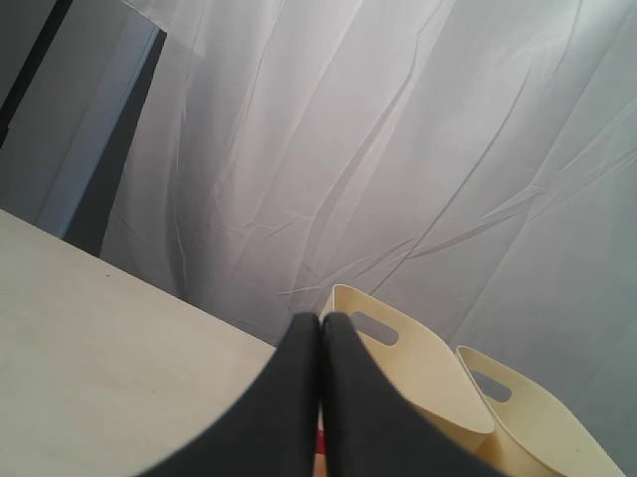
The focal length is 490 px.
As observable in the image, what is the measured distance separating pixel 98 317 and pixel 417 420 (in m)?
0.56

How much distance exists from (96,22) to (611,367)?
1.12 metres

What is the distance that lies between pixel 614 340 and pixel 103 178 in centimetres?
101.4

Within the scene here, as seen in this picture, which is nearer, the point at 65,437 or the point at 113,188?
the point at 65,437

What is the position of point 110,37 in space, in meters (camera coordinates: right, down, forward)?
(-0.397, -0.345, 0.954)

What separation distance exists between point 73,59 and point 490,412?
0.94 metres

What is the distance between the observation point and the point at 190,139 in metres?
0.89

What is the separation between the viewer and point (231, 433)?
0.223ft

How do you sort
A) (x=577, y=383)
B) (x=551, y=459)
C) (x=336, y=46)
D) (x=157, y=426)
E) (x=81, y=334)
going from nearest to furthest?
(x=157, y=426), (x=81, y=334), (x=551, y=459), (x=336, y=46), (x=577, y=383)

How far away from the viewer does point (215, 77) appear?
84.2 centimetres

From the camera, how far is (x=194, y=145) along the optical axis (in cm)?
88.6

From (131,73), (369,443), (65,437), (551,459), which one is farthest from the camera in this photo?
(131,73)

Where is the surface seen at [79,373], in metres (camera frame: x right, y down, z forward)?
(-0.227, 0.150, 0.471)

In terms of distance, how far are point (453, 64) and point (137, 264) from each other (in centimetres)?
71.1

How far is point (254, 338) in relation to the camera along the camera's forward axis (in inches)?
27.95

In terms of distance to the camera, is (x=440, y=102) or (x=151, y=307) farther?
(x=440, y=102)

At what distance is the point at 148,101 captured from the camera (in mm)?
908

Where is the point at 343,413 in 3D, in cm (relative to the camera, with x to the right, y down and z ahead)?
(0.4, 3.0, 7.5)

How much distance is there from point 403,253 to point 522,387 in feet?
0.87

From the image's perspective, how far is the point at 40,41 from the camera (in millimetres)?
729

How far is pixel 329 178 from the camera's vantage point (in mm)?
818

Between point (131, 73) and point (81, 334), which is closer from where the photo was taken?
point (81, 334)

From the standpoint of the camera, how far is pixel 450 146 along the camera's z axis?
79.0 centimetres
